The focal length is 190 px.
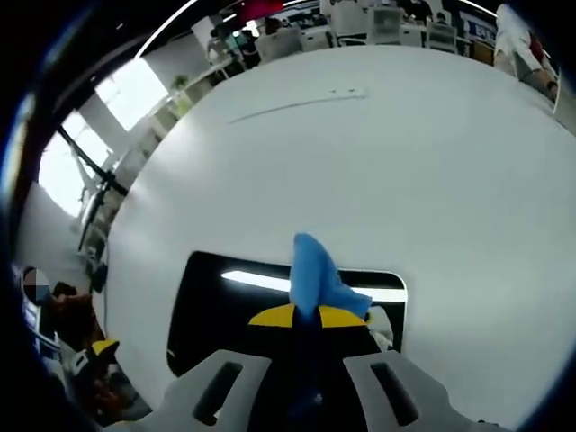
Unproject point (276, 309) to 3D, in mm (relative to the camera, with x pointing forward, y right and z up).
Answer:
(99, -12, -50)

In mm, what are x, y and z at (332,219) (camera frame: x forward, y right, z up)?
(174, 32, 1)

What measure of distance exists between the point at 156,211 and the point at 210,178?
0.153m

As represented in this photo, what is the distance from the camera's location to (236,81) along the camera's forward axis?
65.4cm

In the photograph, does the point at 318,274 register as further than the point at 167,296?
No

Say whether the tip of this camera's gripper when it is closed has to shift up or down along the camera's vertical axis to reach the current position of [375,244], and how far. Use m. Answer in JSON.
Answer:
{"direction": "up", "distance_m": 0.035}

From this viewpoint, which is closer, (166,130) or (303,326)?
(303,326)

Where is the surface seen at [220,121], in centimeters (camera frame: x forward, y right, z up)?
(40.1, -19.3, 24.7)

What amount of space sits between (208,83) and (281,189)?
13.633 feet

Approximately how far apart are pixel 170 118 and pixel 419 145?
4847 millimetres

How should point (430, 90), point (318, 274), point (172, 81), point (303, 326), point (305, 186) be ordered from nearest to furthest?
1. point (303, 326)
2. point (318, 274)
3. point (305, 186)
4. point (430, 90)
5. point (172, 81)

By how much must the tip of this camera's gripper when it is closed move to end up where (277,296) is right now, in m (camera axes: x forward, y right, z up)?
(0.020, -0.028, -0.008)

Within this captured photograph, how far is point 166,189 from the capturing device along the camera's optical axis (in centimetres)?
32.8

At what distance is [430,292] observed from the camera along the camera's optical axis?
114 millimetres

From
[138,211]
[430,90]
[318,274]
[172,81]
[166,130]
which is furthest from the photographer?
[166,130]

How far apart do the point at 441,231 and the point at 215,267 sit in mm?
221

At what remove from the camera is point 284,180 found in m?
0.218

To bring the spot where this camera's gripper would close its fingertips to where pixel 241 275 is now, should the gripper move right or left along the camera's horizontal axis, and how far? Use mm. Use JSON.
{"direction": "left", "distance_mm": 64}

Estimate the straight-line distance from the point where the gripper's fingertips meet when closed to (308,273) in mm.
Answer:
24

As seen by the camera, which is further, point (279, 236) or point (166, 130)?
point (166, 130)

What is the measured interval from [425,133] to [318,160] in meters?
0.151

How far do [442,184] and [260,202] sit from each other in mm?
201

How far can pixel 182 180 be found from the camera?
0.316 metres

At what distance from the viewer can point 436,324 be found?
10.0 cm

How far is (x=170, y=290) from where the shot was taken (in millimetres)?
195

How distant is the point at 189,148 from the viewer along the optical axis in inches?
15.38

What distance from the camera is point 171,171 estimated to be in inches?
14.34
